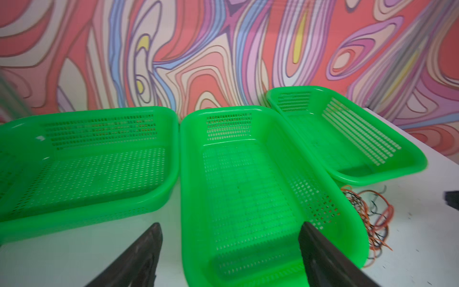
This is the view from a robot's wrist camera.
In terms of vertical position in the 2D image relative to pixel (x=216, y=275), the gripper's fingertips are further up.
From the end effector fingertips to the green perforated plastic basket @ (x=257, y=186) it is 299 millimeters.
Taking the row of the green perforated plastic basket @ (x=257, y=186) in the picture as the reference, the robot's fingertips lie below it.
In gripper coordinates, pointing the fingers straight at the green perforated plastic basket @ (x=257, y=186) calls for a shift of 67 millimeters to the right and 175 millimeters down.
